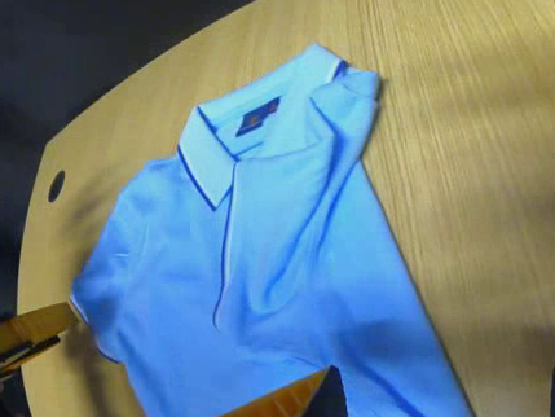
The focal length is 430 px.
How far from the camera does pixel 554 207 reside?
17.7cm

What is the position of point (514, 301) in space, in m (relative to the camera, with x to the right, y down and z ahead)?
(0.113, 0.054, 0.175)

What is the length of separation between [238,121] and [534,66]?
0.241 meters

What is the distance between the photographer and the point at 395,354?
200 millimetres

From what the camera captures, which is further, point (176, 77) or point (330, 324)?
point (176, 77)

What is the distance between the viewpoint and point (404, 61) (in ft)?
0.913

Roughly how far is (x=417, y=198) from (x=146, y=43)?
17.81 inches

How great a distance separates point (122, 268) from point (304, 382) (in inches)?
11.89

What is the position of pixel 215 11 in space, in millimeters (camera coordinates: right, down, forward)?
(-99, -267, 464)

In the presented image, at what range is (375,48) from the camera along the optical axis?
301 millimetres

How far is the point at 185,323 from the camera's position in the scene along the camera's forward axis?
311mm

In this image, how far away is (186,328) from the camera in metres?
0.308

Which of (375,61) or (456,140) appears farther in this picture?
(375,61)

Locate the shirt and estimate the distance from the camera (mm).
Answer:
(258, 282), 267 mm

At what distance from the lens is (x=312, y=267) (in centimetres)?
25.0

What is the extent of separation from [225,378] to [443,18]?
0.341 m

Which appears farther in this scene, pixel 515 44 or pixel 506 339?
pixel 515 44

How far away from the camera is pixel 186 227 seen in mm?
347
